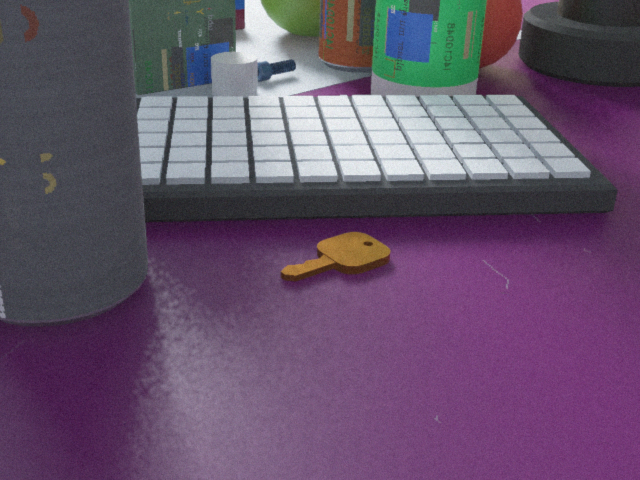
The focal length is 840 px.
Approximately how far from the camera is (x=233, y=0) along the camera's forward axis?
1.701 ft

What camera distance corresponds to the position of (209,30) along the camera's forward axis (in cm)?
51.7

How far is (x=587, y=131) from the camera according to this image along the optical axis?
1.557 feet

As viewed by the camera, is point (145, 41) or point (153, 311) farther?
point (145, 41)

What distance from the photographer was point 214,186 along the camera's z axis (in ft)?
1.171

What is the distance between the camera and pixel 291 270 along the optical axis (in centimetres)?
31.7

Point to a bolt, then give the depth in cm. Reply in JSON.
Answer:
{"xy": [274, 69], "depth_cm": 54.1}

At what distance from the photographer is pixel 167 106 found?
43.9 cm

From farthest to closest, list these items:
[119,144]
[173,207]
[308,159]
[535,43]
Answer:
[535,43] → [308,159] → [173,207] → [119,144]

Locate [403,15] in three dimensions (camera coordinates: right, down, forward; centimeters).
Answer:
(4.7, -12.7, 47.7)

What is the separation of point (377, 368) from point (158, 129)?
194 mm

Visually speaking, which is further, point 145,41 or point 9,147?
point 145,41

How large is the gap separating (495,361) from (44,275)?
0.149 metres

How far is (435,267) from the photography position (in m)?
0.329

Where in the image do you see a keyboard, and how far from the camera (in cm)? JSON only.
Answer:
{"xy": [358, 158], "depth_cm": 38.2}

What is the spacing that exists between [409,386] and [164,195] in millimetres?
143

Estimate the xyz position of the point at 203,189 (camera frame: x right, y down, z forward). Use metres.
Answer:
(-0.049, -0.021, 0.354)

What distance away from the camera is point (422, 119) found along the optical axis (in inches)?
17.00

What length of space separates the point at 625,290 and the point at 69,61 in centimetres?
21.4
